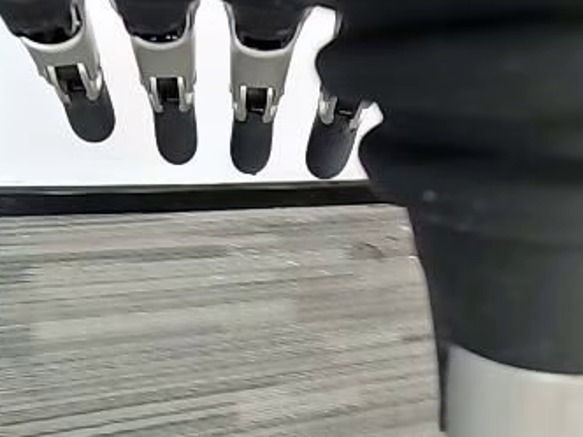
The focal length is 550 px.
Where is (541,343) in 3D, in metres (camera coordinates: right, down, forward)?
(0.026, 0.013, 0.060)

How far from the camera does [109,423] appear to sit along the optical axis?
502 mm

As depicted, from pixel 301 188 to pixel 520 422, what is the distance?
593 mm

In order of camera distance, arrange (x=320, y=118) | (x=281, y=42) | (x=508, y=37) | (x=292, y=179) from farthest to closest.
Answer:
(x=292, y=179)
(x=320, y=118)
(x=281, y=42)
(x=508, y=37)

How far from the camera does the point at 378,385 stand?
2.062 feet

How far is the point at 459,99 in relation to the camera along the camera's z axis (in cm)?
5.5

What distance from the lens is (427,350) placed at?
67.1 centimetres

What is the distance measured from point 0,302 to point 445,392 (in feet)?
1.77

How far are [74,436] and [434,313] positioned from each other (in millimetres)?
511

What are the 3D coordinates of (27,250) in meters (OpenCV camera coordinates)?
(-0.274, 0.031, 0.540)

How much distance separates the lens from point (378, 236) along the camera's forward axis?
710 mm

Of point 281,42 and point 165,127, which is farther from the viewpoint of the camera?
point 165,127

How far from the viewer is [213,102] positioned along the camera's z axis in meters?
0.47

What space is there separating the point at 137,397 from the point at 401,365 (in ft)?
1.01

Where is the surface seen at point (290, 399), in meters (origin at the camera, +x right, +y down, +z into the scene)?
(0.000, 0.196, 0.582)

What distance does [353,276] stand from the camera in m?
0.67

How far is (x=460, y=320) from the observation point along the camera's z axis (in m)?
0.07

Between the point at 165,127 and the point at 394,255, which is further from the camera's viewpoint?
the point at 394,255

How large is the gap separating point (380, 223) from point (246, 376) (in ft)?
0.87

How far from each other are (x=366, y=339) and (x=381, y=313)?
4.1 cm

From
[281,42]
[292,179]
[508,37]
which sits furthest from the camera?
[292,179]

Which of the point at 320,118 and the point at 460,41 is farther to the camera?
the point at 320,118

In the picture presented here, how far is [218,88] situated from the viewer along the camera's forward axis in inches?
17.78
